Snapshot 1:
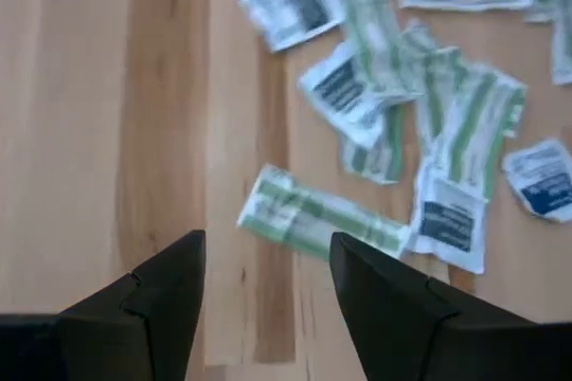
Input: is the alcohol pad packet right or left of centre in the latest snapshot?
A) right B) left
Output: A)
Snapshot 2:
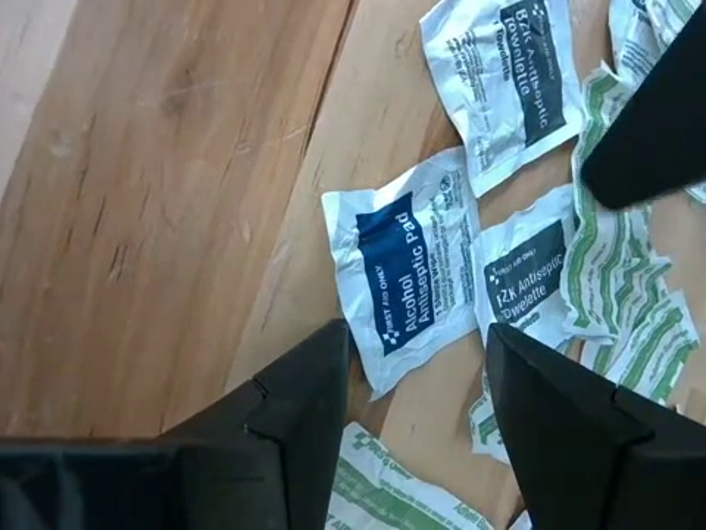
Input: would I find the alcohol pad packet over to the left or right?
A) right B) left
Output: A)
